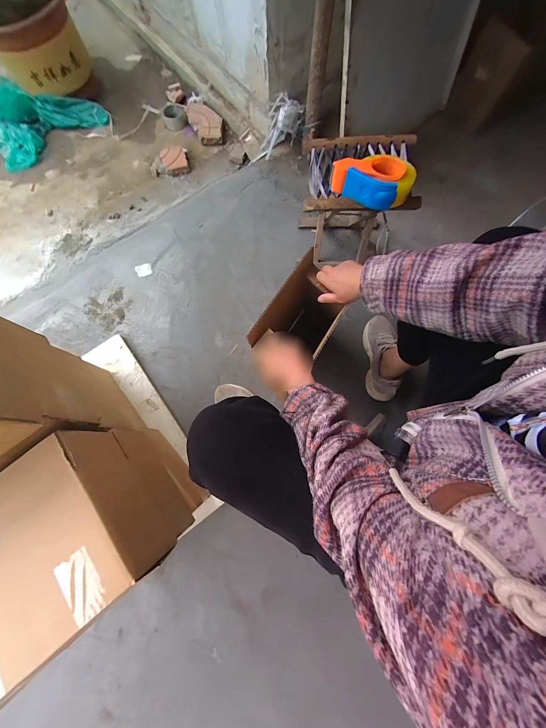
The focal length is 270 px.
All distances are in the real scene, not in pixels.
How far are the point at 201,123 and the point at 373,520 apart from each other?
145.7cm

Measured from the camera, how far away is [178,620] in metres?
0.628

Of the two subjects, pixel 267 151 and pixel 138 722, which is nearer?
pixel 138 722

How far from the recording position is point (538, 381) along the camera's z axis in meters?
0.200

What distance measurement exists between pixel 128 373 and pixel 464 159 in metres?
1.441

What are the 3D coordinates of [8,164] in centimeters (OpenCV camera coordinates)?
(-107.8, -81.6, 108.3)

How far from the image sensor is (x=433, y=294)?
1.280 feet

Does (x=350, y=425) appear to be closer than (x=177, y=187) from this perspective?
Yes

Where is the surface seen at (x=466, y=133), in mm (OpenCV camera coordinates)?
(717, -854, 983)

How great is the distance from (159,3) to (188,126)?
0.408m

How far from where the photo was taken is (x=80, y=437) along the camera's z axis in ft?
1.387

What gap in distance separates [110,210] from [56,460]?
101.1 cm

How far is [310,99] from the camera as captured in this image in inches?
31.84

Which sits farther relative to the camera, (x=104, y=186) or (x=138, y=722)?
(x=104, y=186)

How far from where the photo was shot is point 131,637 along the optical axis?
0.620 meters

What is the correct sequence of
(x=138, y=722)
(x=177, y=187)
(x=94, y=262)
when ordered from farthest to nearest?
(x=177, y=187) → (x=94, y=262) → (x=138, y=722)

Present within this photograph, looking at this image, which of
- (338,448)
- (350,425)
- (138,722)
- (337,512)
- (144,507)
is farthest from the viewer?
(138,722)

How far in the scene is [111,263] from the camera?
0.910 metres

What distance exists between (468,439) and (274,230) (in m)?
0.879

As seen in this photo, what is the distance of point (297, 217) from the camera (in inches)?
36.42

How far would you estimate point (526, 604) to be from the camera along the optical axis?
11.3 centimetres

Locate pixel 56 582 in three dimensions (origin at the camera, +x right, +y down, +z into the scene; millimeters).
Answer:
(-270, 272, 332)

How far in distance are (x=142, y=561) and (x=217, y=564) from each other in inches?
15.18
